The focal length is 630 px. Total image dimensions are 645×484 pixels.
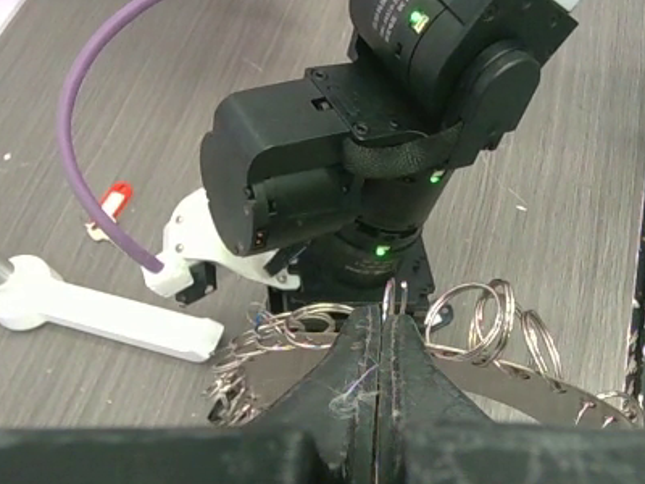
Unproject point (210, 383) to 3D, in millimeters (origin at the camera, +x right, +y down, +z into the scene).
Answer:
(-85, 108, 493)

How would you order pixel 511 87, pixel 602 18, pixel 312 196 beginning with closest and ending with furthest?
1. pixel 511 87
2. pixel 312 196
3. pixel 602 18

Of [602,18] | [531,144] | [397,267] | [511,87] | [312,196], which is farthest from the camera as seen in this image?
[602,18]

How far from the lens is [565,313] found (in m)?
0.461

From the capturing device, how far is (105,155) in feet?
2.065

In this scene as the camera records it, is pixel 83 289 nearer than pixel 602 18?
Yes

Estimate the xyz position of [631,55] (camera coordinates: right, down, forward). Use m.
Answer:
(0.289, -0.175, 0.566)

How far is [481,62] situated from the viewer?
232 millimetres

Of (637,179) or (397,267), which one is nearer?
(397,267)

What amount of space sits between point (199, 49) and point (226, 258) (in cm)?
41.6

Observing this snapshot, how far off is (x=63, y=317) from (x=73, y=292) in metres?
0.021

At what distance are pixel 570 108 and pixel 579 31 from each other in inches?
3.89

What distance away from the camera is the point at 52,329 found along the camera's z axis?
21.46 inches

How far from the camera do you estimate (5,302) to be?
52.5 cm

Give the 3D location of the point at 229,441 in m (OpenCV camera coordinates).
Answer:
(-0.005, 0.011, 0.036)

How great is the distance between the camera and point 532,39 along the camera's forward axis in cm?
23.9

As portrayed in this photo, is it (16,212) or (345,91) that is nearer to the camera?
(345,91)

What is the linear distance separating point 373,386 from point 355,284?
0.849 ft

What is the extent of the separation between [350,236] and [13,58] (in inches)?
22.40

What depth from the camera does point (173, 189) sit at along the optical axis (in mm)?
594

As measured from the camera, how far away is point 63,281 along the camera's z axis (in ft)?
1.792

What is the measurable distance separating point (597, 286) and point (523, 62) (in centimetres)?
29.0

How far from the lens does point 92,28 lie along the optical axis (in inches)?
28.63
